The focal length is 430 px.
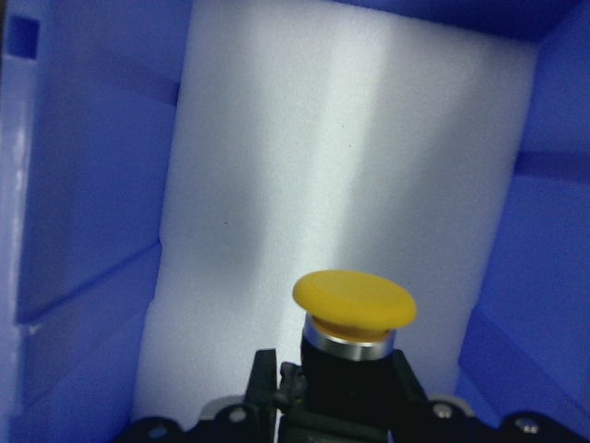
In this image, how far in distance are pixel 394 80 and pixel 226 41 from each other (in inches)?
3.39

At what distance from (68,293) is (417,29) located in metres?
0.192

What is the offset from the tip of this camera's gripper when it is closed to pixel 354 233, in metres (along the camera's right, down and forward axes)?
(0.018, -0.052, 0.066)

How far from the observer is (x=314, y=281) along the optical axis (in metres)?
0.154

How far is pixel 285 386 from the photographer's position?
0.465 ft

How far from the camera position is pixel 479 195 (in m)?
0.220

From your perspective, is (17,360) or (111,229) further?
(111,229)

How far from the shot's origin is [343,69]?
0.700ft

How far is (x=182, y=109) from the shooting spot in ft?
0.715

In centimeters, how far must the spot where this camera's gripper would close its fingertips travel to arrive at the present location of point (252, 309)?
8.4

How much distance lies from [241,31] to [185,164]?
7.2 cm

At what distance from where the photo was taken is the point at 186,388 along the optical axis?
0.797ft

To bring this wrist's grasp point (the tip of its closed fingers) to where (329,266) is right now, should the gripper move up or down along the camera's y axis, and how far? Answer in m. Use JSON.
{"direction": "up", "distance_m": 0.034}

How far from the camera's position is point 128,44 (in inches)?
6.11

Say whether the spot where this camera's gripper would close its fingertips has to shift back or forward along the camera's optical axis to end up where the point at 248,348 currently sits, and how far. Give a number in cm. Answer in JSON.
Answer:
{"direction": "forward", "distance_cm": 7.9}

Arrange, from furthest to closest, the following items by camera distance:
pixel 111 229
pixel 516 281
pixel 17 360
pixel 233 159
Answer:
pixel 233 159, pixel 516 281, pixel 111 229, pixel 17 360

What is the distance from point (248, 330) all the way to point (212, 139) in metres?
0.106

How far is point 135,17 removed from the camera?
0.510ft

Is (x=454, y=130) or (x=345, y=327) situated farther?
(x=454, y=130)

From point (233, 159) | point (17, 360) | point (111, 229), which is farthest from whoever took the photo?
point (233, 159)

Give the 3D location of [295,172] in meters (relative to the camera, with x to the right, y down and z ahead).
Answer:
(-0.003, -0.024, 0.222)

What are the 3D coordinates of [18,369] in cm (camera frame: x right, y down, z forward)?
(-8.4, 4.5, 12.6)

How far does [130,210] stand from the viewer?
18.7cm

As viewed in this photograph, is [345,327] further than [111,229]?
No

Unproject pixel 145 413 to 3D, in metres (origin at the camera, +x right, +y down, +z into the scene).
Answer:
(-0.090, 0.112, 0.246)

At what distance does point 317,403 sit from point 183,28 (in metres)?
0.177

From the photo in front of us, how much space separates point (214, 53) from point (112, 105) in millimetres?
78
